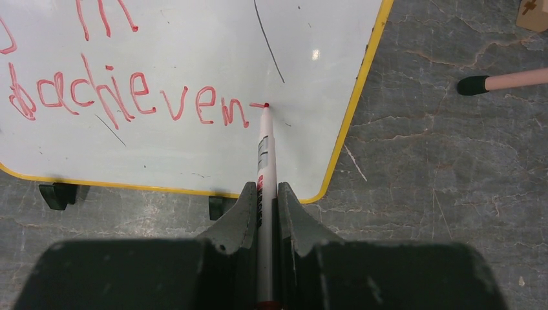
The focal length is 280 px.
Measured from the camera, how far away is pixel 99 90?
0.190 meters

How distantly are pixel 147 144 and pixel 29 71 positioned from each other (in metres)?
0.086

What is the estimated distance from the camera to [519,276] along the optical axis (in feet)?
0.970

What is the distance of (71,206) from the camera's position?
0.923ft

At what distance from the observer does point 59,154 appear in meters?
0.237

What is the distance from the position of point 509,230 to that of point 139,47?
0.389m

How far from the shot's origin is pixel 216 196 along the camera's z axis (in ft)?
0.865

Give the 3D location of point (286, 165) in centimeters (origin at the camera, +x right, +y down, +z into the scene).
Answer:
(1.1, 0.8, 22.9)

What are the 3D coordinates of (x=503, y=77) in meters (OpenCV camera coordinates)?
(0.220, -0.075, 0.262)

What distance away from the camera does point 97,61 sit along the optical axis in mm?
174

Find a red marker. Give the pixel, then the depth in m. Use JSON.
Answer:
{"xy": [264, 152], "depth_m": 0.159}

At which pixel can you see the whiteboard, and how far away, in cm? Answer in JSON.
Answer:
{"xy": [194, 152], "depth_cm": 22.5}

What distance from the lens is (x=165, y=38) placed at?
16.1 centimetres

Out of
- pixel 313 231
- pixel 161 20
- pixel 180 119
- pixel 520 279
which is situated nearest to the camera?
pixel 313 231

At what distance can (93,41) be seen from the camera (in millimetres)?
165

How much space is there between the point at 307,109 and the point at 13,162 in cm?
26.4

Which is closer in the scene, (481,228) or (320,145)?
(320,145)

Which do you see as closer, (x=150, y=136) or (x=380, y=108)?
(x=150, y=136)

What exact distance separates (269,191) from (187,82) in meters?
0.098
